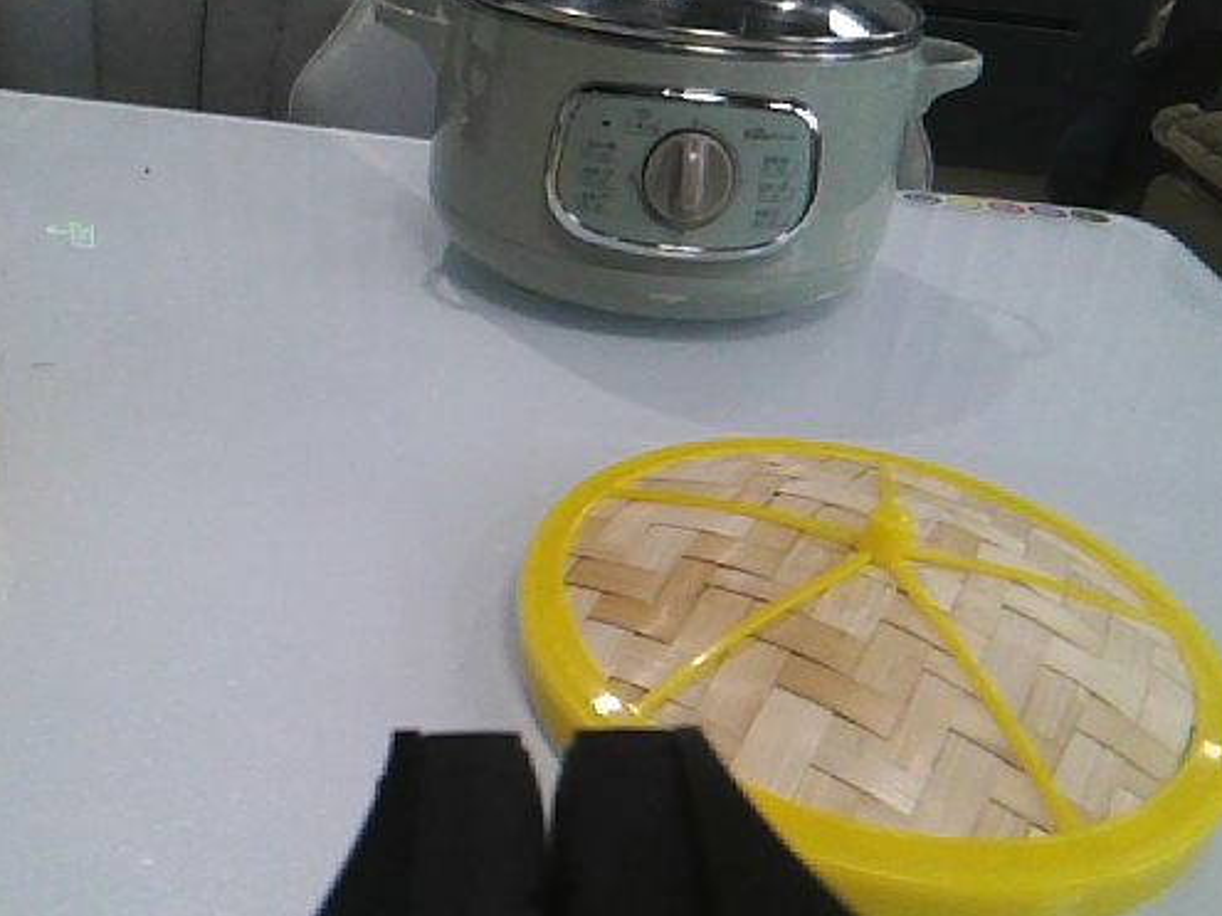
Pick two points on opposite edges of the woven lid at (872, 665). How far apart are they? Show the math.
True size ≈ 21.5 cm
Endpoints: (571, 491), (1195, 851)
Size in pixels = sqrt((1195 - 571)^2 + (851 - 491)^2) = 720 px
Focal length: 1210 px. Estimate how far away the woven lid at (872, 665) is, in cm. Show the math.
Depth = focal length * true size / size in pixels = 1210 * 21.5 / 720 = 36.1 cm
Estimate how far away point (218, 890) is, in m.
0.30
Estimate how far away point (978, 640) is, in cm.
35.2
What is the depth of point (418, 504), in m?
0.45
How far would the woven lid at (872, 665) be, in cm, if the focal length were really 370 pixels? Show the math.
Depth = focal length * true size / size in pixels = 370 * 21.5 / 720 = 11.0 cm
